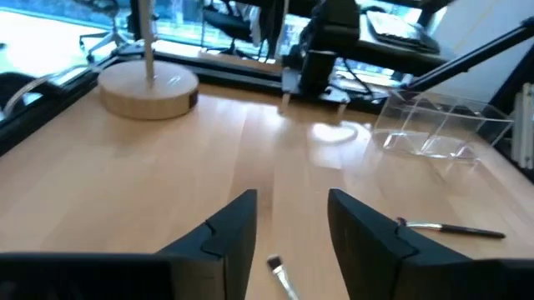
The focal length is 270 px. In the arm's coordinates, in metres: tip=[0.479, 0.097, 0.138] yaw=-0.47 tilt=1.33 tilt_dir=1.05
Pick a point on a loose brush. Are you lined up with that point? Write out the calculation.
Loose brush: at (282, 275)
Spot straight below the gripper: below the image
Error right in the image: about 0.023 m
Error up in the image: about 0.053 m
Image right, in the arm's axes = (cos(yaw), sin(yaw)) = (cos(-0.47), sin(-0.47)) = (0.892, -0.453)
Image up, in the arm's axes = (-sin(yaw), cos(yaw)) = (0.453, 0.892)
Move = error right * image right + error up * image up = 0.023 * (0.892, -0.453) + 0.053 * (0.453, 0.892) = (0.045, 0.037) m
New position = tip + move = (0.479, 0.097) + (0.045, 0.037) = (0.524, 0.134) m
Distance to move = sqrt(0.045^2 + 0.037^2) = 0.058 m
Lined up (within 0.02 m)? 0.058 >= 0.02, so no
